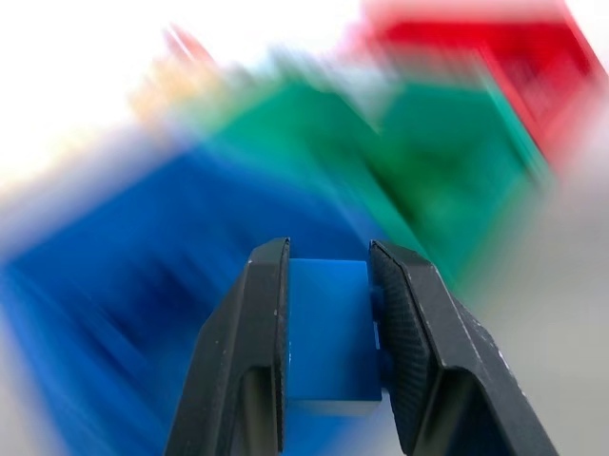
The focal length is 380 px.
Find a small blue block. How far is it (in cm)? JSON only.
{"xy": [327, 333], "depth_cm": 8.1}
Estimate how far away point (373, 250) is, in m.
0.09
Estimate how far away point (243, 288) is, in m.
0.07
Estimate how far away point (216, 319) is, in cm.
6.6
